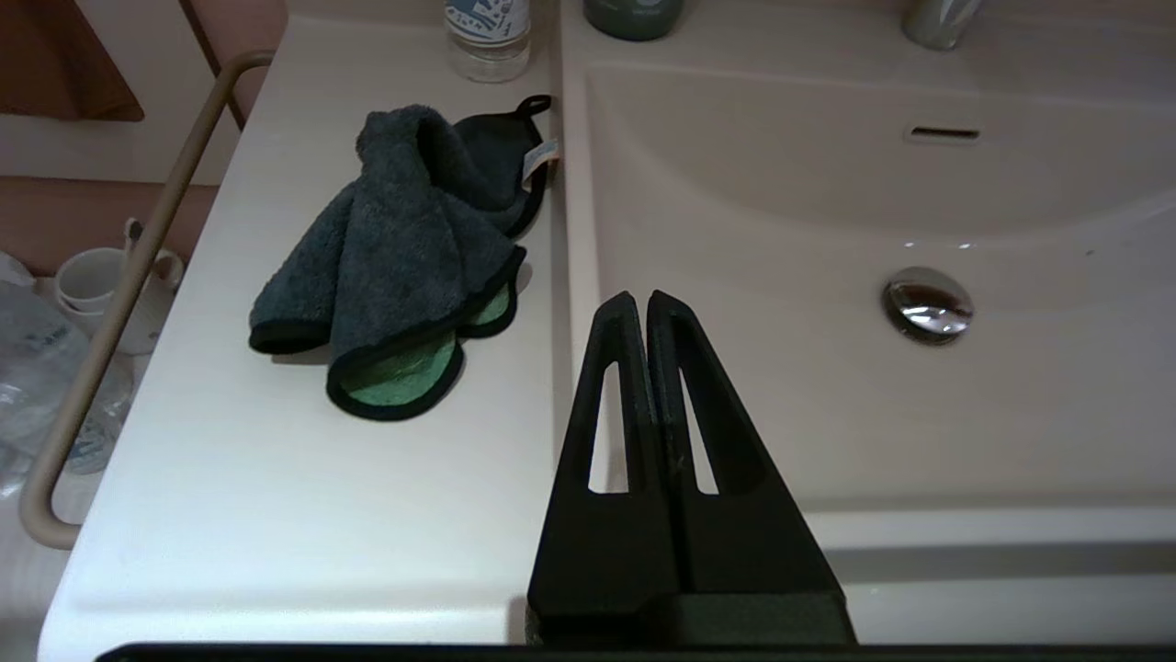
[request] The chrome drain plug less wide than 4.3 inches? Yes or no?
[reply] Yes.
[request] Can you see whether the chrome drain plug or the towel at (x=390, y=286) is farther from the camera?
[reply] chrome drain plug
